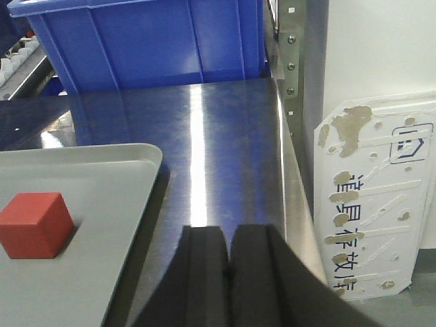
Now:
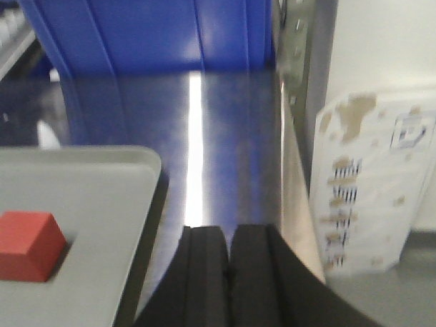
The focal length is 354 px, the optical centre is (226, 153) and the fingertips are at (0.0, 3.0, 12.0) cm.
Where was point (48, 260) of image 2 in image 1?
[57, 237]
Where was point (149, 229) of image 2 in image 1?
[148, 215]
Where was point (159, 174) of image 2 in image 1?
[160, 165]
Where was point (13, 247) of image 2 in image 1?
[25, 220]
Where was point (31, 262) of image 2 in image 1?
[42, 234]
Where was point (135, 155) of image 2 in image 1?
[137, 150]
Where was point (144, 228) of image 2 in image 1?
[143, 213]
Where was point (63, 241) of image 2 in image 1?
[71, 223]
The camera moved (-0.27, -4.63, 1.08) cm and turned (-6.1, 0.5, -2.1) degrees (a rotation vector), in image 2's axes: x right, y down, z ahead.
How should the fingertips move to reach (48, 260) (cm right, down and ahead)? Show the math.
Match in image 1: (57, 237)
Lens distortion: small
Corrected for the turn = (57, 237) rotated by (6.1, -0.5, 2.1) degrees = (54, 192)
Disparity in y = 192 - 260 = -68 px
Pixels from centre = 192 - 153 = 39 px
Depth = (focal length * move down - pixels from centre * move ahead) / disparity = (354 * (-4.63) - 39 * 1.08) / (-68) = (-1639.02 - 42.12) / (-68) = -1681.14 / (-68) = 24.7 cm
Right of the camera = (x - centre x) * depth / focal length = (48 - 226) * 24.7 / 354 = -12.4 cm
Down from the camera = (y - centre y) * depth / focal length = (260 - 153) * 24.7 / 354 = 7.5 cm
Offset = (right, down, depth) - fingertips = (-12.4, 7.5, 24.7) - (0.0, 3.0, 12.0) = (-12.4, 4.5, 12.7) cm
Between the fingers? no
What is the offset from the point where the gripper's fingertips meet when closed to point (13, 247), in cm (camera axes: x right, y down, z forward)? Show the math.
Match in image 1: (25, 220)
Lens distortion: small
Corrected for the turn = (25, 220) rotated by (6.1, -0.5, 2.1) degrees = (22, 174)
Disparity in y = 174 - 247 = -73 px
Pixels from centre = 174 - 153 = 21 px
Depth = (focal length * move down - pixels from centre * move ahead) / disparity = (354 * (-4.63) - 21 * 1.08) / (-73) = (-1639.02 - 22.68) / (-73) = -1661.7 / (-73) = 22.8 cm
Right of the camera ≈ -13.5 cm
Down from the camera ≈ 6.0 cm
Offset = (right, down, depth) - fingertips = (-13.5, 6.0, 22.8) - (0.0, 3.0, 12.0) = (-13.5, 3.0, 10.8) cm
Between the fingers? no
